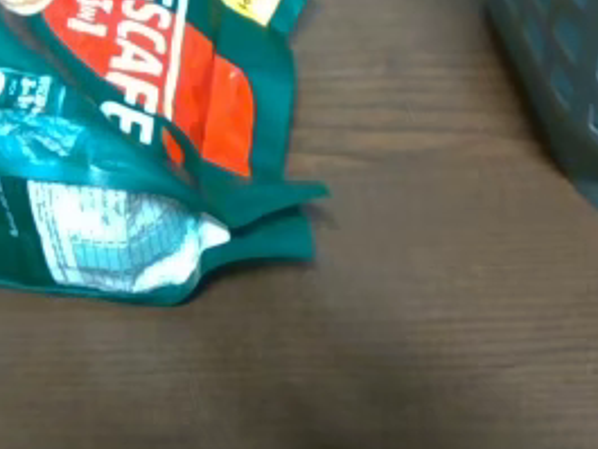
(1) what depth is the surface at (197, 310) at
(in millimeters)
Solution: About 279 millimeters from the camera.
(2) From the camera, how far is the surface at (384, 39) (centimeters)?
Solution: Its depth is about 38.7 centimeters.
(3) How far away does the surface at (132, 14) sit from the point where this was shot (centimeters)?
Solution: Approximately 30.0 centimeters.
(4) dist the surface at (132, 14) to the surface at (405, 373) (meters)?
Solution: Around 0.180 meters.
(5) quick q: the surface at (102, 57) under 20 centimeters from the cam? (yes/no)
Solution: no
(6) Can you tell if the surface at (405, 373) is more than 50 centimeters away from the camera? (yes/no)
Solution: no
